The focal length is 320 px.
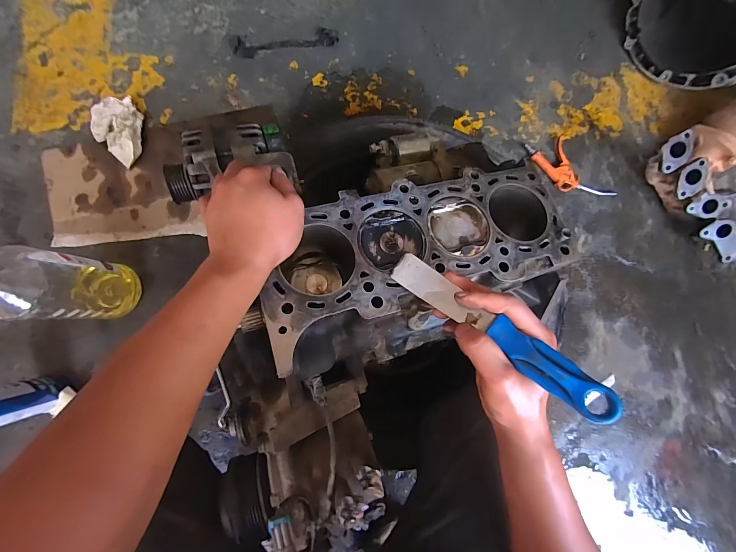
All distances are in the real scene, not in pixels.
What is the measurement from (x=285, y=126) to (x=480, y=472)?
0.75 m

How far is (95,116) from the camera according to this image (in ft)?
2.29

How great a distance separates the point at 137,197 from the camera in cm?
69.6

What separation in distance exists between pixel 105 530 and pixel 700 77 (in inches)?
47.63

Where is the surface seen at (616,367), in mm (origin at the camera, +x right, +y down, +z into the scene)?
(561, 206, 723)

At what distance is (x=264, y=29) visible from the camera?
75.1 cm

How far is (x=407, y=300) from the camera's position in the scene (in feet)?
1.24

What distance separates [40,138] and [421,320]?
2.968 feet

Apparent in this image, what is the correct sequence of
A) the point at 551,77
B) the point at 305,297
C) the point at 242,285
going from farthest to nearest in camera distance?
1. the point at 551,77
2. the point at 305,297
3. the point at 242,285

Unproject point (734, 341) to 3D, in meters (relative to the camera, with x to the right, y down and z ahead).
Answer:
(0.876, 0.155, 0.767)

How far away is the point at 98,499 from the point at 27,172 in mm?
861

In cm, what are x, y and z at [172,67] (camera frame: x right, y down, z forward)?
(-44.7, -47.6, 73.3)

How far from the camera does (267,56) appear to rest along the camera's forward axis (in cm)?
74.6

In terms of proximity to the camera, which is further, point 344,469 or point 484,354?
point 344,469

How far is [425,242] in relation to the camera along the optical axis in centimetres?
34.1

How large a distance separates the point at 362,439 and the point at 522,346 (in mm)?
262

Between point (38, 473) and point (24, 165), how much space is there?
846 mm

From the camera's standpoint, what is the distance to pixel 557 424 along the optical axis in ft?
2.33

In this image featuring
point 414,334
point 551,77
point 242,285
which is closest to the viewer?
point 242,285

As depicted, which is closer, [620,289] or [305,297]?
[305,297]

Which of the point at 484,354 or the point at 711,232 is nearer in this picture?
the point at 484,354

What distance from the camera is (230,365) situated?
1.844ft

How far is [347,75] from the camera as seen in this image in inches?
29.72
